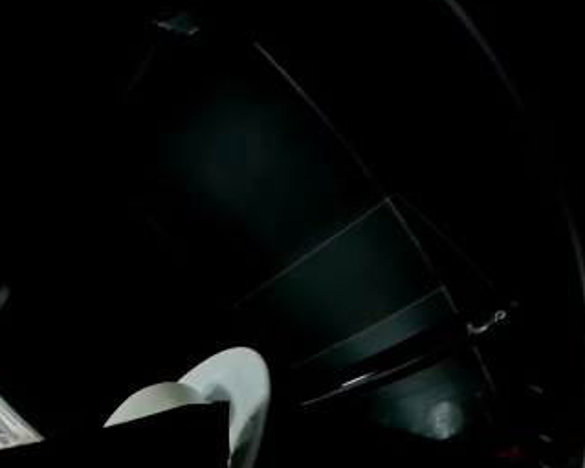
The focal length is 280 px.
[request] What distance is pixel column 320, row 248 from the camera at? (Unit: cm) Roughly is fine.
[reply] 35 cm
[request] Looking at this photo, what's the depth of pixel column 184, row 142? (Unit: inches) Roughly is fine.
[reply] 13 in
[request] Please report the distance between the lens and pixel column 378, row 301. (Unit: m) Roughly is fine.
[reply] 0.36 m
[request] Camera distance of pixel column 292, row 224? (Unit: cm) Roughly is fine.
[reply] 34 cm
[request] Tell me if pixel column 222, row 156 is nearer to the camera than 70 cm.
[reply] yes
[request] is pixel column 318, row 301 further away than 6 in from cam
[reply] yes
